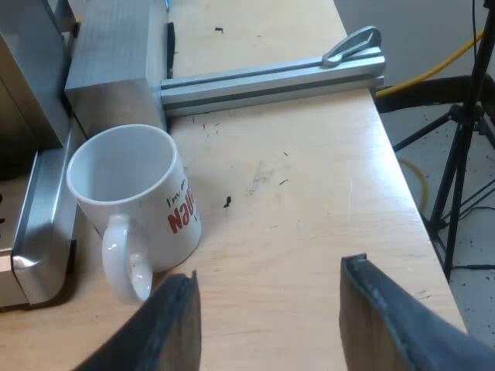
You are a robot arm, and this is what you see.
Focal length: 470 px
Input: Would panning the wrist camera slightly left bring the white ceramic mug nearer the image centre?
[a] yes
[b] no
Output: a
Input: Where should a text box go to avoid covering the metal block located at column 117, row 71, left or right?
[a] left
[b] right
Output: b
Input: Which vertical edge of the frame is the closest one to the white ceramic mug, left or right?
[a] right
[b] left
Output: b
